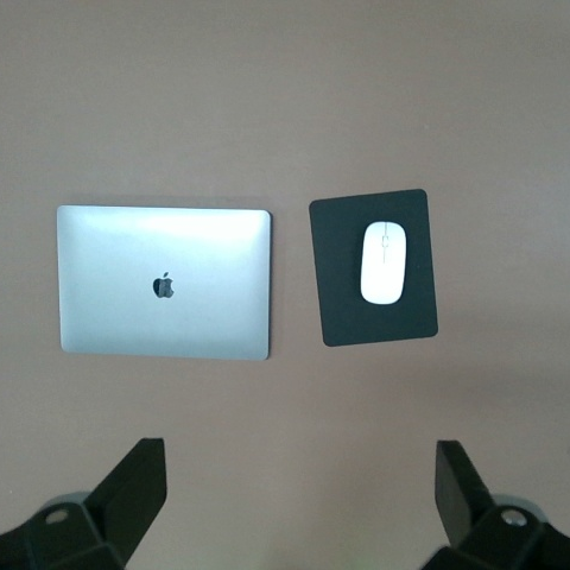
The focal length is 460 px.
If I'm looking into the lens and want the white mouse moved next to the apple logo, do I move it to my right or left?
Answer:
Right
A card covers exactly one half of the image, left or right. Which half must it be if the white mouse is showing?
Answer:
Left
